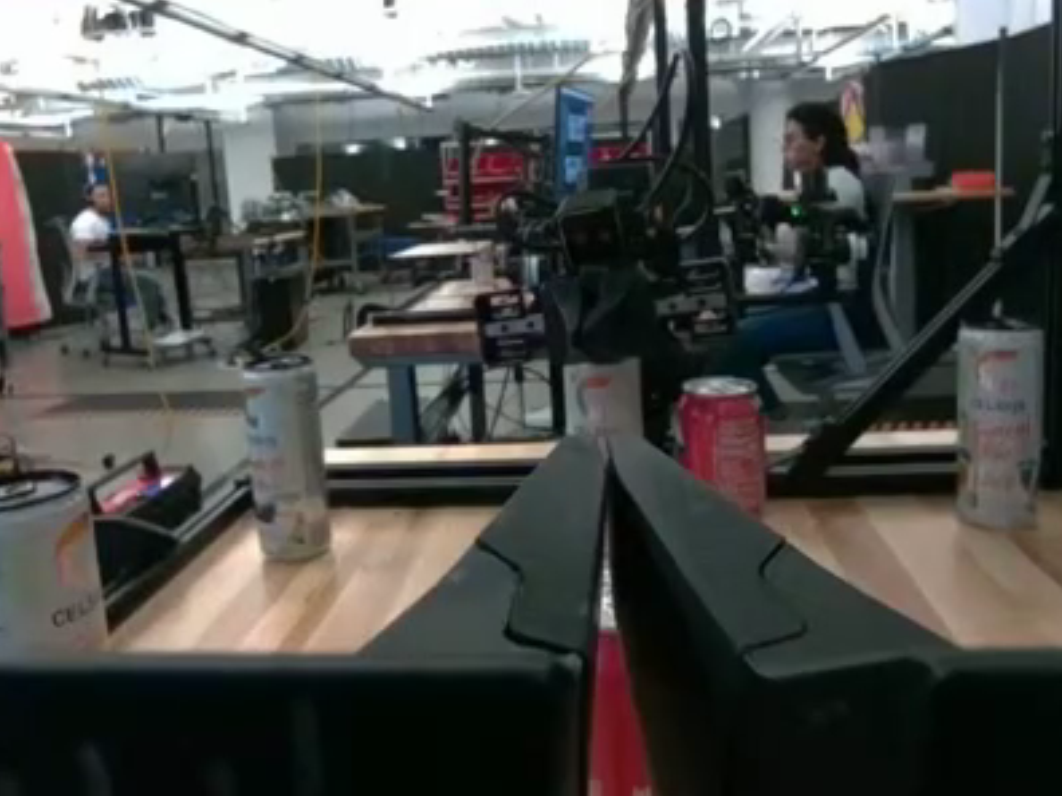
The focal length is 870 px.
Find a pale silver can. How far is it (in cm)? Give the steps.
Position in the image: (996, 344)
Endpoints: (1000, 322), (1000, 526)
Apparent size = 526 - 322 = 204 px
Actual size ≈ 15.6 cm
Depth = focal length * actual size / apparent size = 870 * 15.6 / 204 = 66.5 cm
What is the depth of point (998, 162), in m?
3.625
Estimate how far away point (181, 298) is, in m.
5.516
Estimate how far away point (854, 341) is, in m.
1.910
